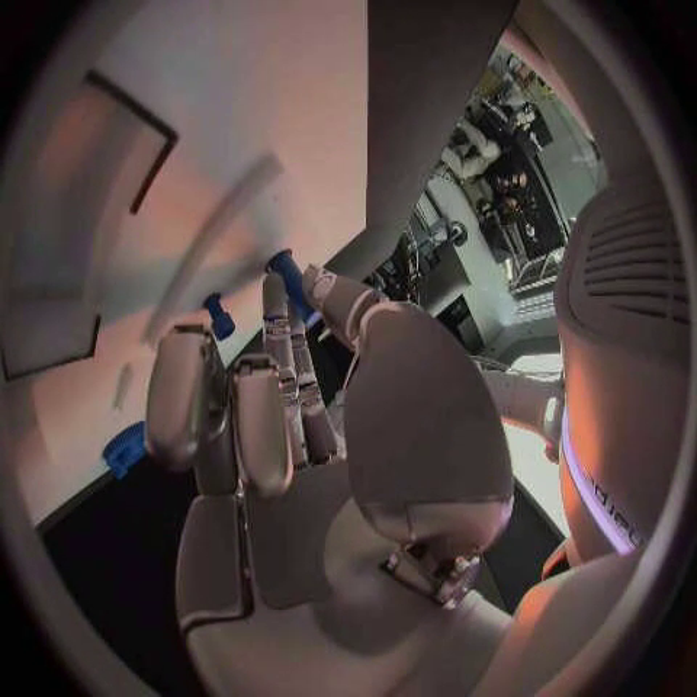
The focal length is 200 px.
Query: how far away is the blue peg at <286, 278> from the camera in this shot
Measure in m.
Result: 0.121 meters
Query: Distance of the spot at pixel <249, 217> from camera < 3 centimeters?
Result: no
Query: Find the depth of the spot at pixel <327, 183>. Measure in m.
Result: 0.101 meters
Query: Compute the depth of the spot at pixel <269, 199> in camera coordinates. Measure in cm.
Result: 7.9 centimeters
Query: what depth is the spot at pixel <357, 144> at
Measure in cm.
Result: 8.7 centimeters
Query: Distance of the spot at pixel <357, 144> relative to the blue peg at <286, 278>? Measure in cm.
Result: 7.9 centimeters
